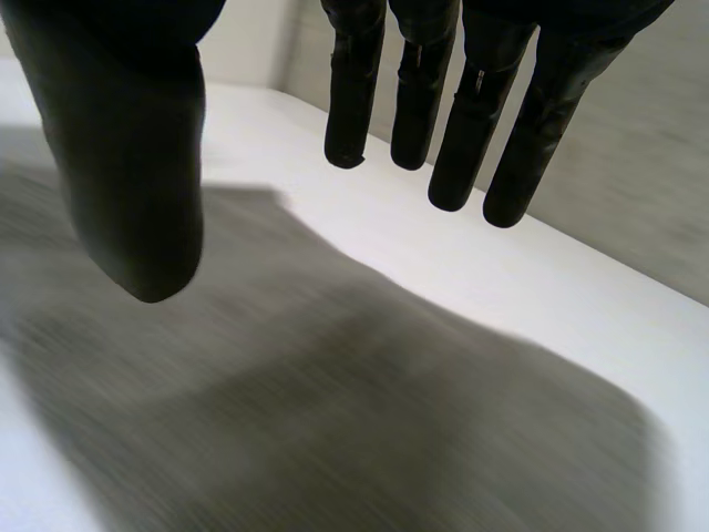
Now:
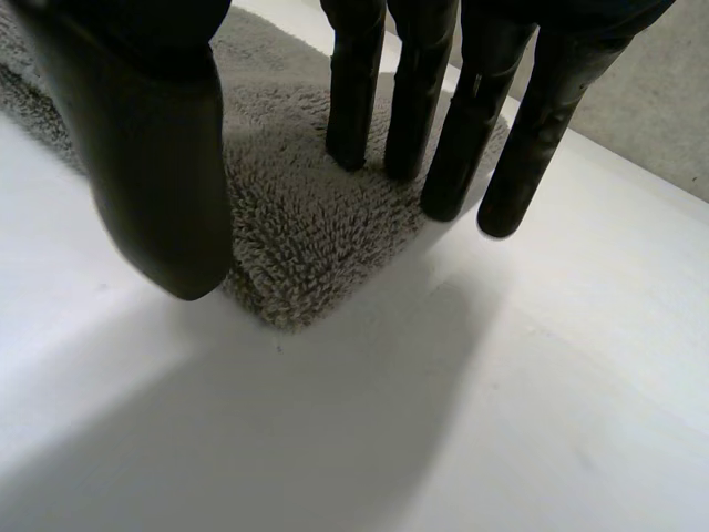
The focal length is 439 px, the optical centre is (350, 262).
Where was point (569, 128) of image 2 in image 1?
[667, 285]
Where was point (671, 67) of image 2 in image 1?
out of view
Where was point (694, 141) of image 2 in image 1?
out of view
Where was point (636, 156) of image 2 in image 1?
out of view
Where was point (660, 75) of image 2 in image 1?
out of view
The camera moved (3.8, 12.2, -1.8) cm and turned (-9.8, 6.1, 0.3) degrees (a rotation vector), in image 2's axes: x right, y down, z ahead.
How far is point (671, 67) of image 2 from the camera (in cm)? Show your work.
In image 1: out of view, so can't triangulate
Depth ≈ 54.7 cm
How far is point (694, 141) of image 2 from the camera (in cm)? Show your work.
In image 1: out of view, so can't triangulate
Depth ≈ 56.1 cm
